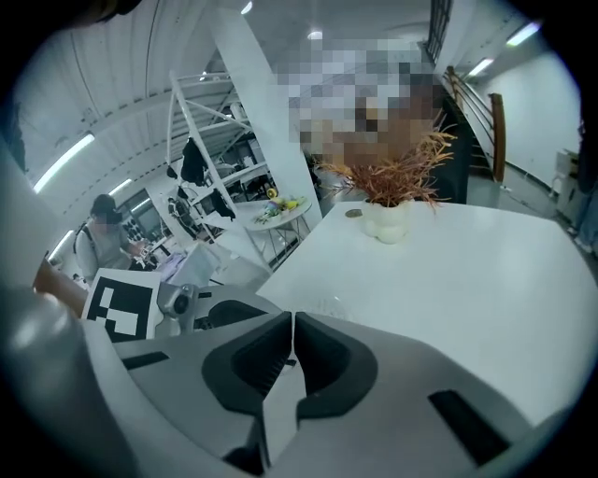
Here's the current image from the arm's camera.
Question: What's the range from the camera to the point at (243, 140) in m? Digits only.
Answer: 5.289

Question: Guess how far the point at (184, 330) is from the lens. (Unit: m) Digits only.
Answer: 0.095

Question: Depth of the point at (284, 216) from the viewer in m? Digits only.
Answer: 0.812

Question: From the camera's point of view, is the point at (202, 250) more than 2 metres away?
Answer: No.

